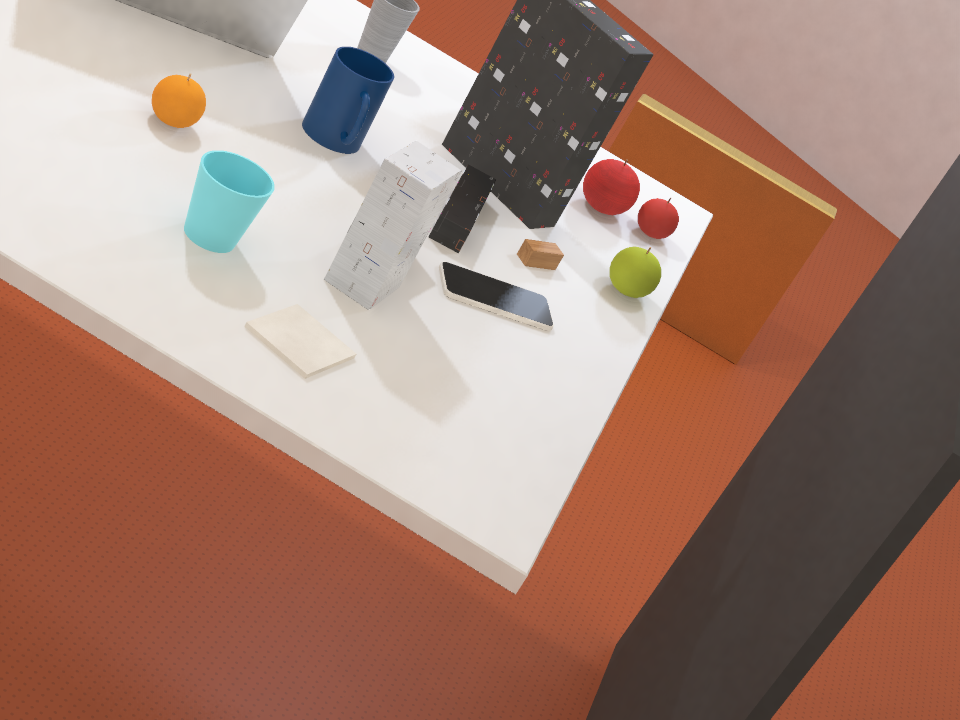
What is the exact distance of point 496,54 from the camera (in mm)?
2439

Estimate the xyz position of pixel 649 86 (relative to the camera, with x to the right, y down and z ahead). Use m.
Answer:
(0.531, -0.857, 5.533)

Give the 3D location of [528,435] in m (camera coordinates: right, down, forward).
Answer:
(0.055, 0.086, 2.015)

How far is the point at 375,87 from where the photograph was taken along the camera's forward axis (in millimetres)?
2309

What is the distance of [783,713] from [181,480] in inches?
46.35

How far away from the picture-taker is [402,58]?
8.872ft

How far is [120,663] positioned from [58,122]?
0.88 m

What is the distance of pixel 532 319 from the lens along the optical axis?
7.279 feet

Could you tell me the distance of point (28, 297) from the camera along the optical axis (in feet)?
10.46

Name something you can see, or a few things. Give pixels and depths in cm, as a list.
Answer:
- tile (300, 340): 194.3 cm
- box (462, 209): 230.6 cm

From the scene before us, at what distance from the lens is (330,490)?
314.5cm

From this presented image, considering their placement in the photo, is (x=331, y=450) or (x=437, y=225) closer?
(x=331, y=450)

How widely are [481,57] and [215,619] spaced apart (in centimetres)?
269.3

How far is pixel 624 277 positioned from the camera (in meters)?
2.37

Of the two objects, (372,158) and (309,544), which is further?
(309,544)

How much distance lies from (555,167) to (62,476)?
1.01 meters

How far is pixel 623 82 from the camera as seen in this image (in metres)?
2.33

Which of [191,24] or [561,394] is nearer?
[561,394]
